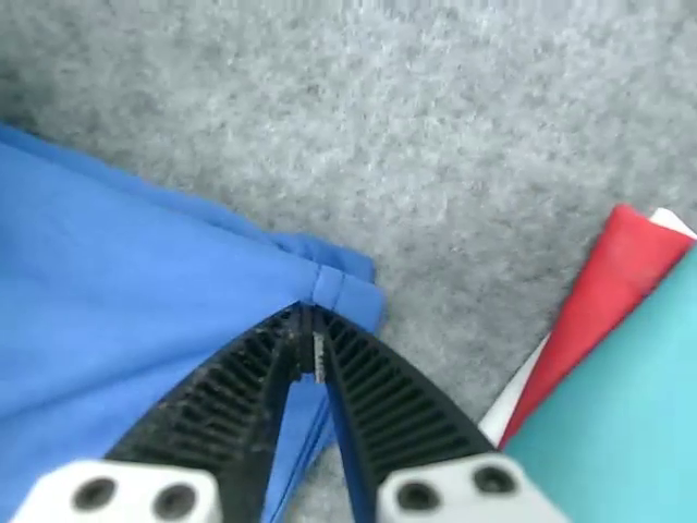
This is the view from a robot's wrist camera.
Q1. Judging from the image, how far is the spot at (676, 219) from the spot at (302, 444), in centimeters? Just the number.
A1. 12.7

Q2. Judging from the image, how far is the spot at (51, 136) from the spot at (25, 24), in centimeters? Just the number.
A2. 2.7

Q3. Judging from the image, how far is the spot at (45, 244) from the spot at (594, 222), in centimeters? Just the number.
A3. 15.0

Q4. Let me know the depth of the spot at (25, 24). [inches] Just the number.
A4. 4.8

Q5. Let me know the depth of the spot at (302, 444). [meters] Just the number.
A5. 0.151

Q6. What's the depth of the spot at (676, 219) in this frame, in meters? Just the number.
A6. 0.141

